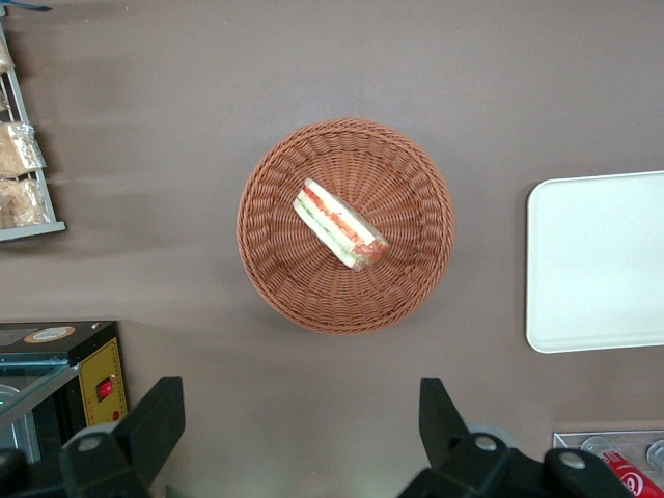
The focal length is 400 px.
Distance between end-effector fingertips and the sandwich seen at column 339, row 225? Answer in cm. Format: JSON -> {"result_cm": 34.0}
